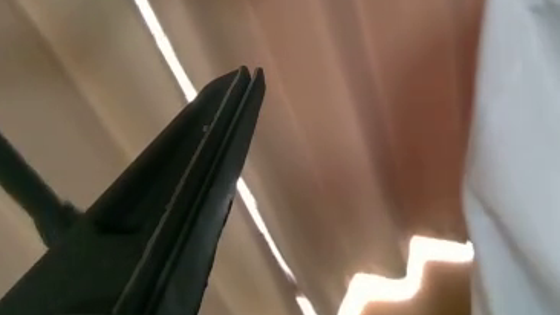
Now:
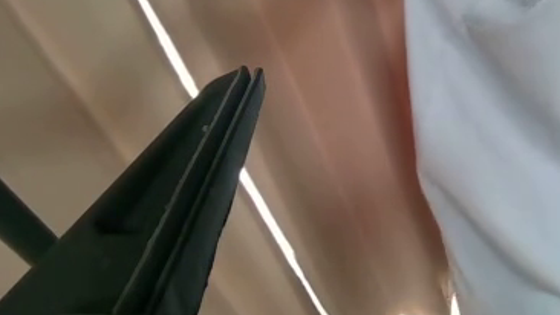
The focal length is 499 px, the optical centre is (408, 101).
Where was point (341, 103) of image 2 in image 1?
[310, 60]
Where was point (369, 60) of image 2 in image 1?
[339, 19]
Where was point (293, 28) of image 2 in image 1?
out of view
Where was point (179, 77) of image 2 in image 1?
[148, 25]
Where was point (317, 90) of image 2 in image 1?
[286, 46]
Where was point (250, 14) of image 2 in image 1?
out of view
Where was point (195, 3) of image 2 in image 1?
out of view
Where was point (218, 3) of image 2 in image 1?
out of view
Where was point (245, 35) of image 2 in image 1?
out of view
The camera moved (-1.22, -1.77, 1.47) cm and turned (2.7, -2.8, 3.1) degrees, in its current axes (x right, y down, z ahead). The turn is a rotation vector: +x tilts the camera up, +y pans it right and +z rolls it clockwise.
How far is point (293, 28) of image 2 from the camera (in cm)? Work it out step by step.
Match in image 1: out of view, so can't triangulate
Depth by eye ≈ 52.4 cm
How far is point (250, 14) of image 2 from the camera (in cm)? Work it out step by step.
Match in image 1: out of view, so can't triangulate
Depth by eye ≈ 49.5 cm
